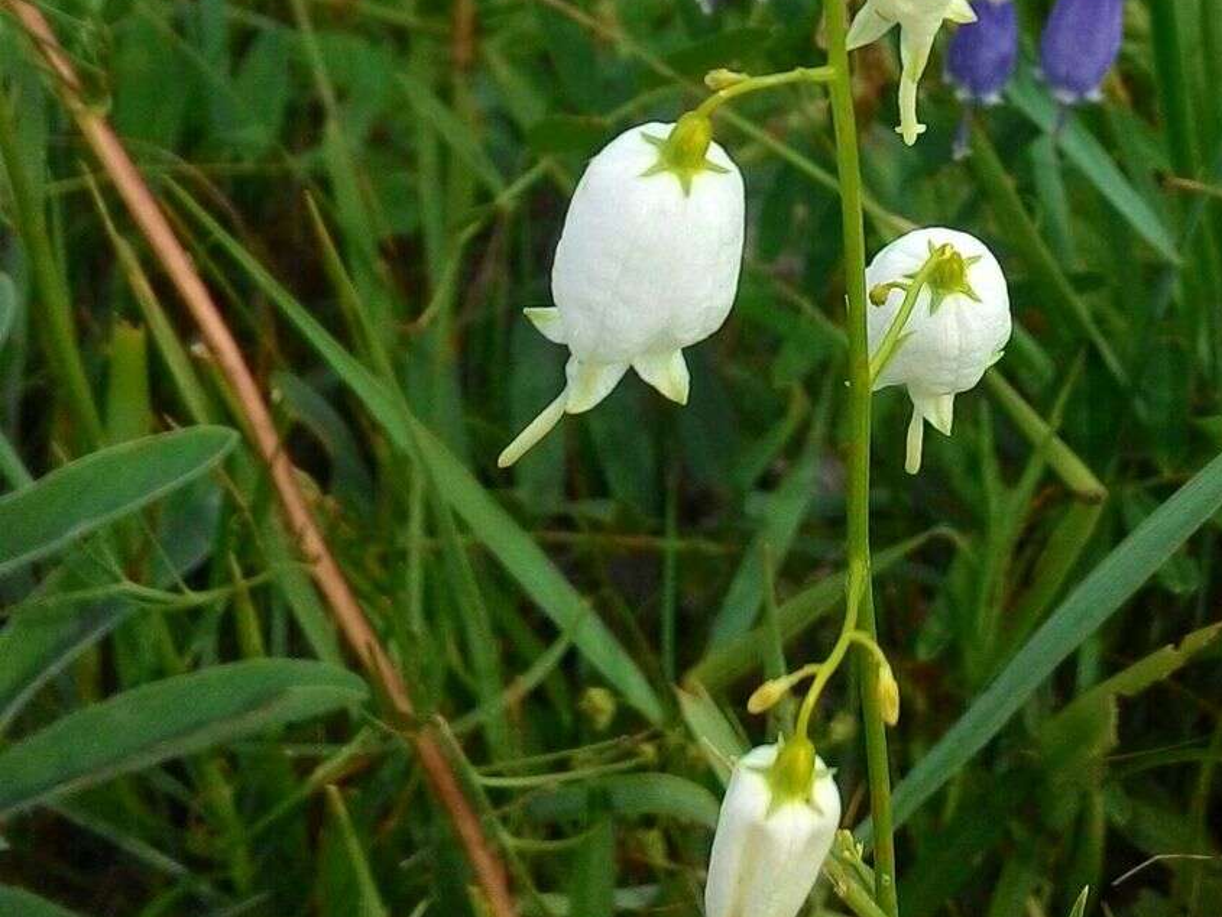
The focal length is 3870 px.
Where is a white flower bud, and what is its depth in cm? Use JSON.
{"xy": [641, 268], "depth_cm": 22.8}
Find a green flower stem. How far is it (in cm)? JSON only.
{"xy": [852, 352], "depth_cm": 23.4}
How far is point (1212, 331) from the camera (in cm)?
33.7
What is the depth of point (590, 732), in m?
0.335
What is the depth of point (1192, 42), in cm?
34.5
